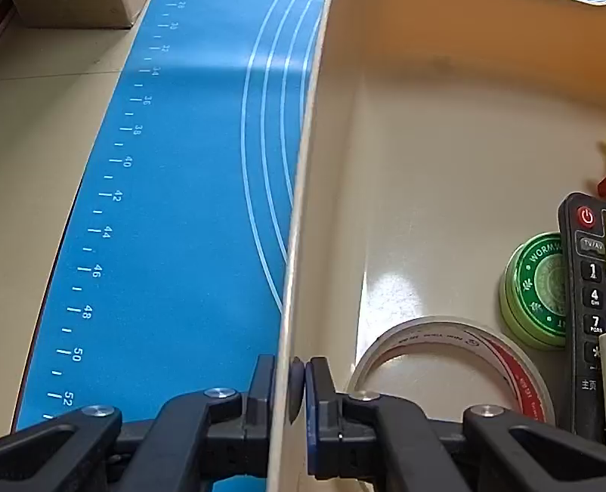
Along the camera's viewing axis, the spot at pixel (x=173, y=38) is 300 millimetres out.
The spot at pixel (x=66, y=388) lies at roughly 214 millimetres from the camera.
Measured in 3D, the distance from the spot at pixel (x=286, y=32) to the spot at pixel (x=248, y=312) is 164 millimetres.
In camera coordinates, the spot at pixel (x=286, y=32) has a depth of 302 millimetres.
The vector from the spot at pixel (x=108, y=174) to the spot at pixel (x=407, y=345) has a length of 159 millimetres.
